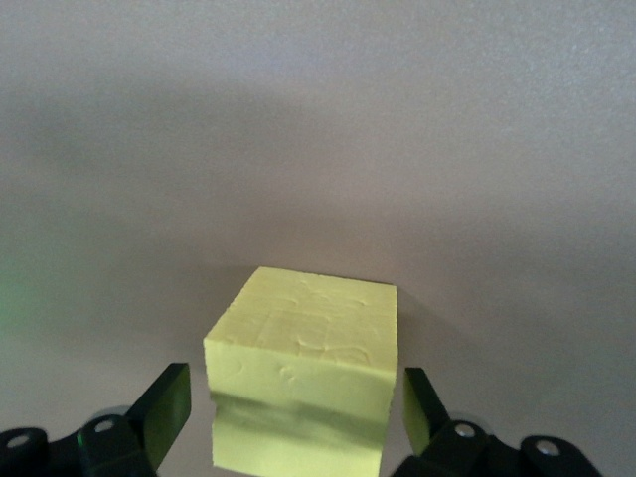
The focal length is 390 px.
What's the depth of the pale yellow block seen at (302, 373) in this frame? Close to 12.3 cm.
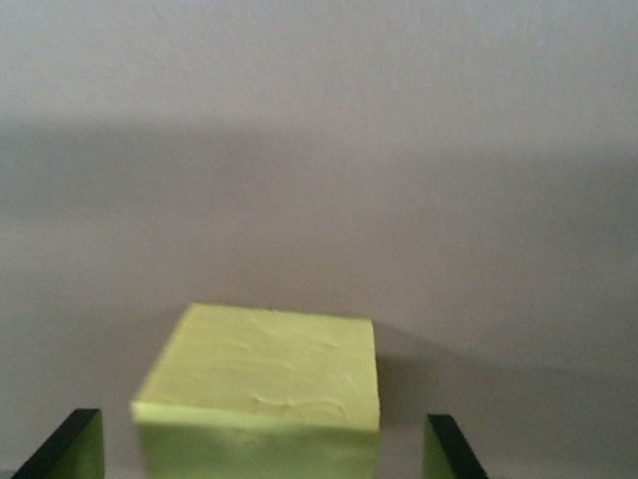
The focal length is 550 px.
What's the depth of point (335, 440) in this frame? Close to 13.7 cm.
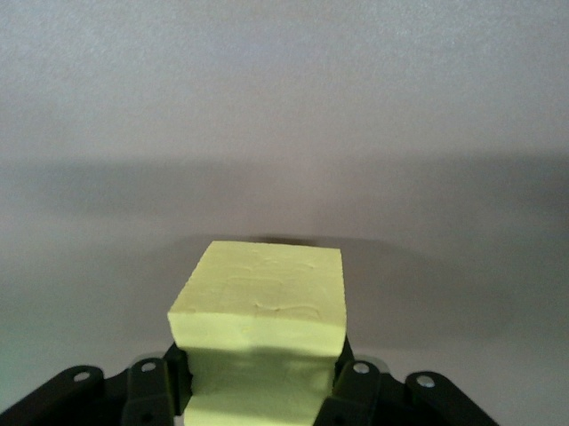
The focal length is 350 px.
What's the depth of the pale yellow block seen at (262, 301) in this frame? Close to 12.1 cm.
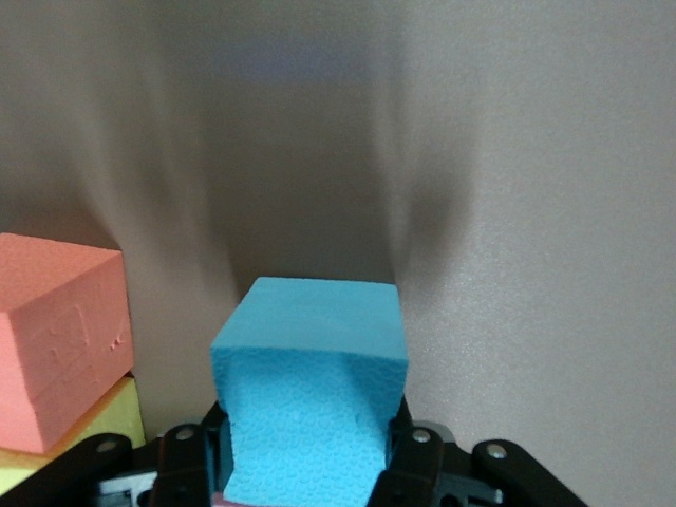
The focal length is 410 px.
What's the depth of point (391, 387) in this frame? Close to 12.0 cm.
